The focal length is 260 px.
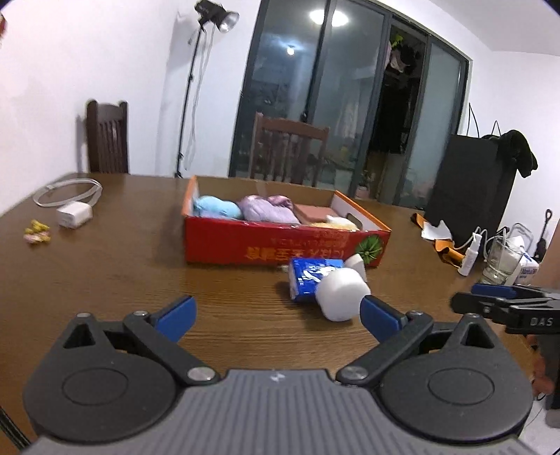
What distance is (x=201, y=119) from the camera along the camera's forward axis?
1.765 metres

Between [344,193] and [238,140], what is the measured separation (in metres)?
1.120

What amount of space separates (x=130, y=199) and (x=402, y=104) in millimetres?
3276

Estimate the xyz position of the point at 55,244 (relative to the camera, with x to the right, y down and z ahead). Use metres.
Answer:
(-0.351, 0.015, 0.298)

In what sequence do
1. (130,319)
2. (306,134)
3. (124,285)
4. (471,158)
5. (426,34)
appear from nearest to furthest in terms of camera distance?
(130,319), (124,285), (471,158), (306,134), (426,34)

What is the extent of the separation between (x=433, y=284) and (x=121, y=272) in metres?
0.502

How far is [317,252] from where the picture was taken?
0.380m

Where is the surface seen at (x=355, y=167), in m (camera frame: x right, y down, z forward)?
(0.703, -0.610, 2.283)

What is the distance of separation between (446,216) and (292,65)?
1.799 m

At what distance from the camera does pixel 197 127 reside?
5.856 ft

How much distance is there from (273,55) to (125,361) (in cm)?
225.4

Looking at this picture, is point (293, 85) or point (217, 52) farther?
point (293, 85)

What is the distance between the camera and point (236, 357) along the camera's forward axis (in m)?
0.221

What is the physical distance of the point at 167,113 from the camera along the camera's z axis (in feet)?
5.494

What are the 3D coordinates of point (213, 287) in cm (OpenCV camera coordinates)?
(-8.0, 6.5, 30.9)

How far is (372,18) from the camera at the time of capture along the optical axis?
166.1cm

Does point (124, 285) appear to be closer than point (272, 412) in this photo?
No

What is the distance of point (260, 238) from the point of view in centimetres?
34.6

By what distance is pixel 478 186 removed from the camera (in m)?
0.553

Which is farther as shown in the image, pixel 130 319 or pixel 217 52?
pixel 217 52

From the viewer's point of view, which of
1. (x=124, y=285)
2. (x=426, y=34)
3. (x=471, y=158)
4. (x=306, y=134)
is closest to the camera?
(x=124, y=285)

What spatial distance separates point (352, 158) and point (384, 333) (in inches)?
94.37

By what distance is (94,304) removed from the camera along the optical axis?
0.752ft
